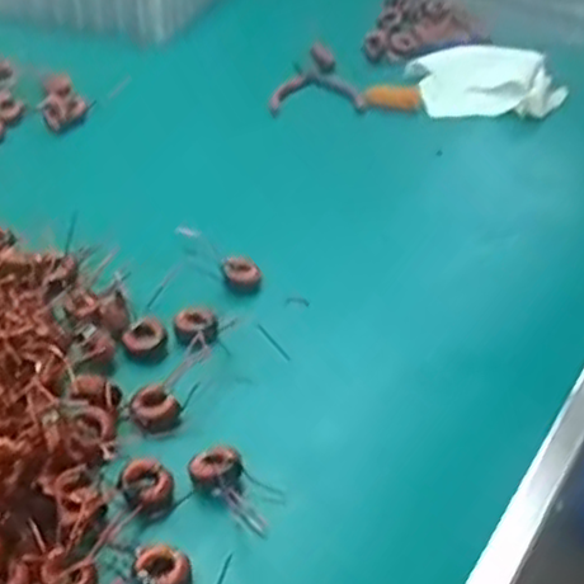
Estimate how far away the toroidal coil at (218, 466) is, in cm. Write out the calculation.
Endpoints: (187, 469), (244, 469)
Actual size: about 3.0 cm
Size in pixels = 244 - 187 = 57 px
Focal length: about 890 px
Depth = focal length * actual size / size in pixels = 890 * 3.0 / 57 = 46.8 cm
